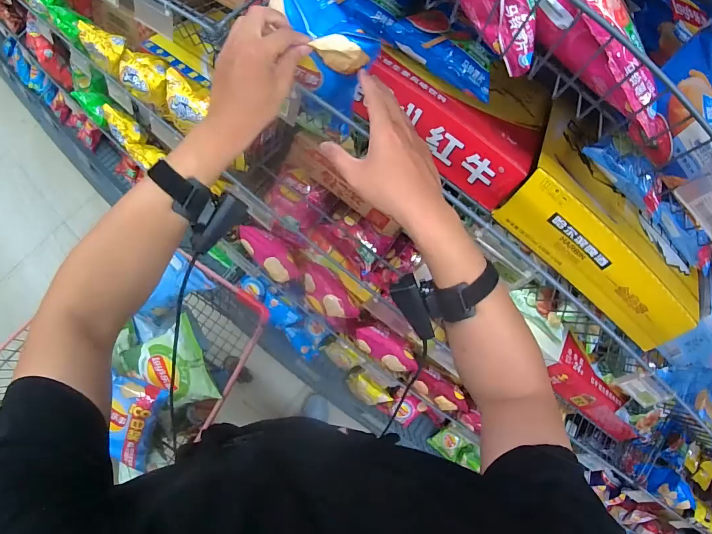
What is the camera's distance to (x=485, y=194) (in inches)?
22.19

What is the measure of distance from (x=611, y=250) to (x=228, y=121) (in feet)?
1.676

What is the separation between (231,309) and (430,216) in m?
1.017

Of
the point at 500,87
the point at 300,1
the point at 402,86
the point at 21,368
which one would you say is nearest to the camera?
the point at 21,368

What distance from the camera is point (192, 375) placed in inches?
26.54

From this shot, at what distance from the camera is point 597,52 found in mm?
301

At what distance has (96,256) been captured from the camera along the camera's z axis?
281 mm

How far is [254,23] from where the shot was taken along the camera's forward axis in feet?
1.052

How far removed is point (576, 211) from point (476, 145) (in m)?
0.164

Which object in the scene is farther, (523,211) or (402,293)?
(523,211)

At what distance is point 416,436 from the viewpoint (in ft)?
4.135

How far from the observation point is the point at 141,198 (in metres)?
0.315

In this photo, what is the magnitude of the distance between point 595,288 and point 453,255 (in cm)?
32.1

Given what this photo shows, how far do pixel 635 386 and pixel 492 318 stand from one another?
30.8 cm

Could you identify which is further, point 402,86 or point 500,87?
point 500,87

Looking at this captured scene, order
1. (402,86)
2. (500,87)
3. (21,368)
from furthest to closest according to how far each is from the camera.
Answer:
(500,87) → (402,86) → (21,368)

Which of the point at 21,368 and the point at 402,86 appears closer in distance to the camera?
the point at 21,368

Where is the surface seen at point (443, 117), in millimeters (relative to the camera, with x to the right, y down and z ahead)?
(123, -194, 517)

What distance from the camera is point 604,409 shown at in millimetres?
770

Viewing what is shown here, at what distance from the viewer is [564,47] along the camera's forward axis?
32.1 centimetres

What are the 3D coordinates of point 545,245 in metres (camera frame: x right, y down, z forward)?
(0.279, -0.021, 0.557)

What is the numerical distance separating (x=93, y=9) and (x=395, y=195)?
109.5 centimetres

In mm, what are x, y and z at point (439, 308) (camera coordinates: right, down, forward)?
(84, 43, 409)
